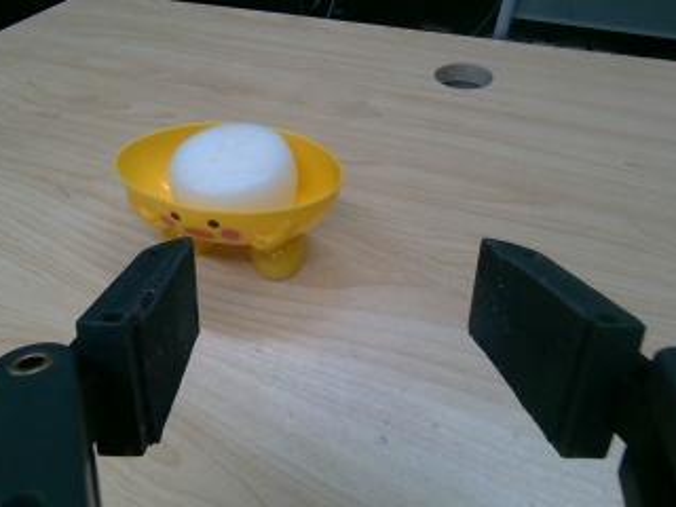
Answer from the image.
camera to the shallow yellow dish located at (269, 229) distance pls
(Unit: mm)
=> 220
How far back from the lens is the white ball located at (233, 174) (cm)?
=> 22.1
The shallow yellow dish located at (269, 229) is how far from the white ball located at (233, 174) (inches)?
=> 1.2
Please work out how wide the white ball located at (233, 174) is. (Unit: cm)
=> 6.2
